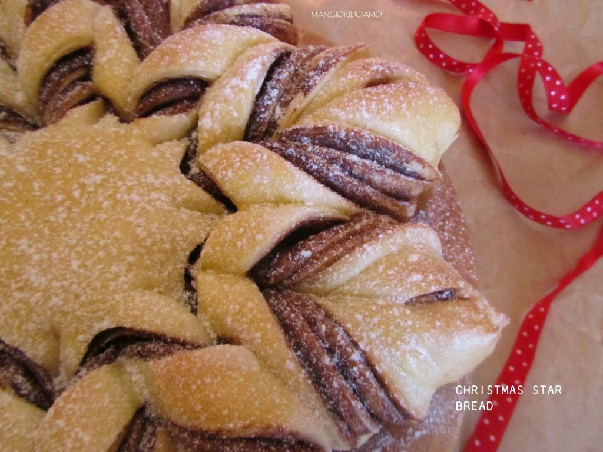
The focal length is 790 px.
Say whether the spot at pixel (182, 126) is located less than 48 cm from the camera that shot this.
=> Yes
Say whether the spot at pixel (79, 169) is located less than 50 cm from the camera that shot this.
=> Yes
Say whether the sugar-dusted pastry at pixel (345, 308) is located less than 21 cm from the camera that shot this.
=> No
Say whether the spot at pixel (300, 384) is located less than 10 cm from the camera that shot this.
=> No
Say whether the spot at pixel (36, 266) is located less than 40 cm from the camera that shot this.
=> Yes
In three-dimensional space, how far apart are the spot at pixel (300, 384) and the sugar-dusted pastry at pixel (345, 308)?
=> 0.030 m
